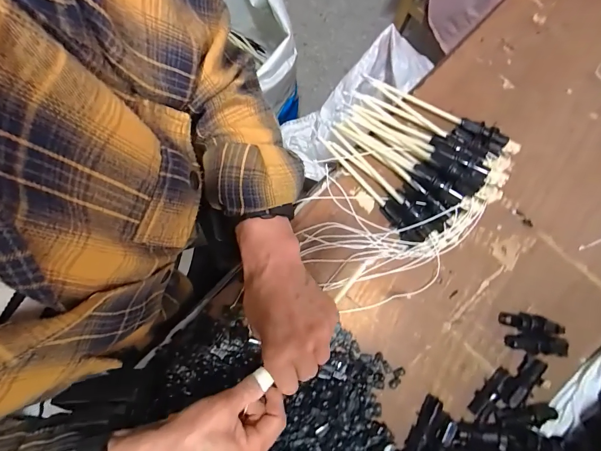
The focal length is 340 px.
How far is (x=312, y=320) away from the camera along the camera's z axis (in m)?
0.272

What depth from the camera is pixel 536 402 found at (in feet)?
1.327

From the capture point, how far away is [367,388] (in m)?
0.399

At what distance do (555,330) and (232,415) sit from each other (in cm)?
39.3

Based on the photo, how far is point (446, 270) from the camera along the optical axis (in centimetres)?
43.5

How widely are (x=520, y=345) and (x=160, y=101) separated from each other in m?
0.463

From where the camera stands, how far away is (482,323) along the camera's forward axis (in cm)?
42.6

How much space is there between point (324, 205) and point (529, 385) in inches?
12.59

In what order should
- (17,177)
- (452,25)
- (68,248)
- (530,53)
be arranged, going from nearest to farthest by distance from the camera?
(17,177) → (68,248) → (530,53) → (452,25)

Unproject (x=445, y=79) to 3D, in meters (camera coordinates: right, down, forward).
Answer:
(0.211, -0.212, 0.490)

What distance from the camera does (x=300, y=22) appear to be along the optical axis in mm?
1238

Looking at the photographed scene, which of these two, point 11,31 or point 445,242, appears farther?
point 445,242

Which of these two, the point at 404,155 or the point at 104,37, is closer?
the point at 104,37

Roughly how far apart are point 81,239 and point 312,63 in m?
1.189

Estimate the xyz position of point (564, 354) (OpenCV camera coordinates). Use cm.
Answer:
(32.0, 15.6, 40.8)

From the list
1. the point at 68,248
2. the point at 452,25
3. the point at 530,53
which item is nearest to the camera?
the point at 68,248

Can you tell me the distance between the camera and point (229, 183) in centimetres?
27.8

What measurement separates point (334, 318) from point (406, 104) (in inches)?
12.28

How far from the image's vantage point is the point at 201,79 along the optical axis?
262 millimetres

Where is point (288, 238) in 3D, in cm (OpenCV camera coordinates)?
(-1.1, 1.1, 29.4)

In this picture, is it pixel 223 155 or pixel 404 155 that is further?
pixel 404 155

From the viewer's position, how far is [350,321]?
1.381 ft

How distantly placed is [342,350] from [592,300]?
0.326 metres
